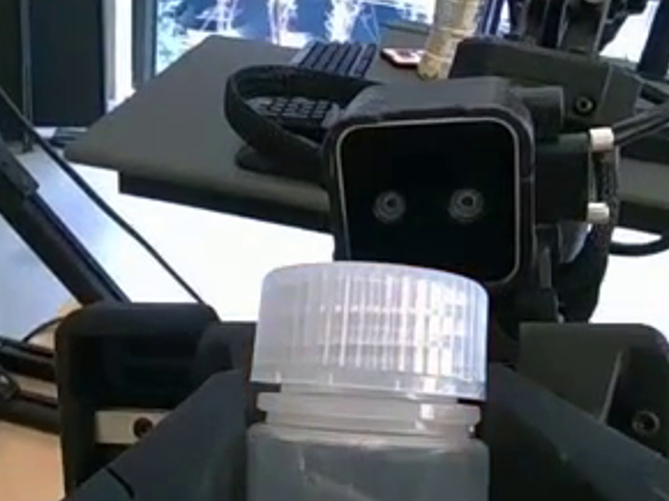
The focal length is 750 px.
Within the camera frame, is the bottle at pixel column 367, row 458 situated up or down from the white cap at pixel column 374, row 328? Down.
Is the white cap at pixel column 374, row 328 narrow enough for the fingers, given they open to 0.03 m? Yes.
